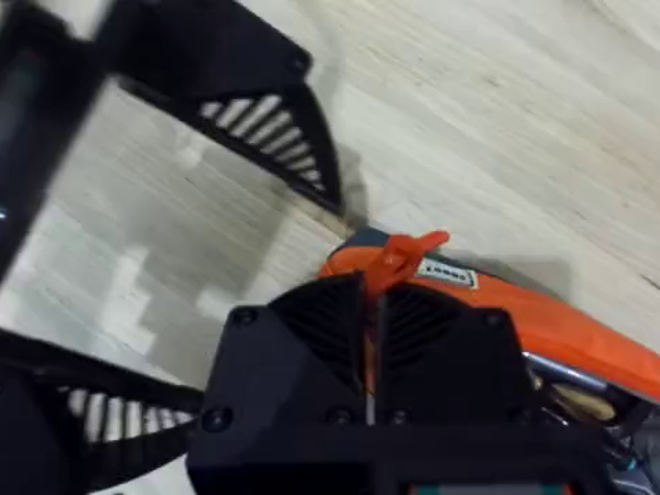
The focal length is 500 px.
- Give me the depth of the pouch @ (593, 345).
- 8.5in
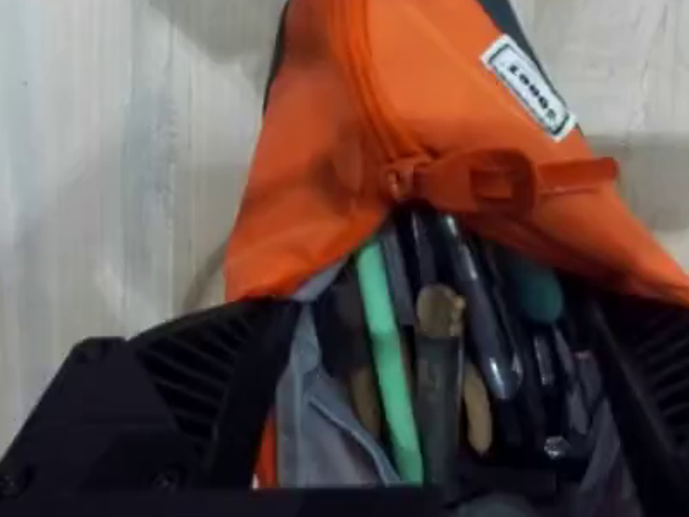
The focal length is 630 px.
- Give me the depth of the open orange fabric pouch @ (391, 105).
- 7.1in
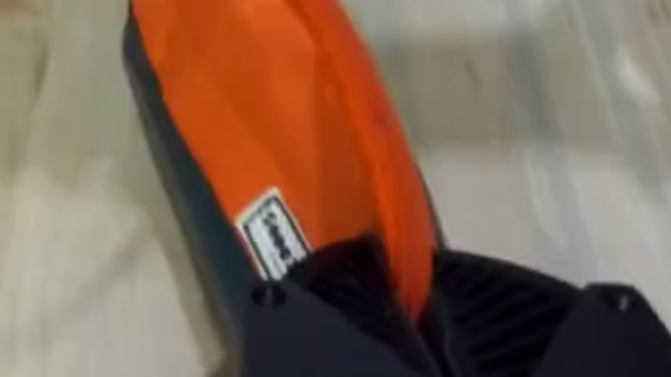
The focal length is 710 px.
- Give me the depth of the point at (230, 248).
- 8.7in
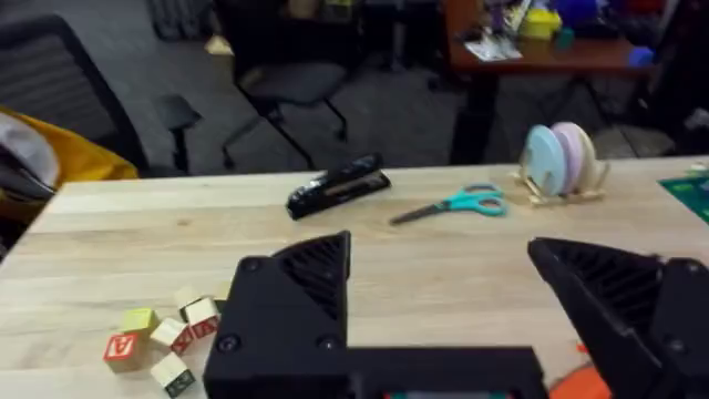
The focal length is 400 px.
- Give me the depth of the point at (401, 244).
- 22.5in
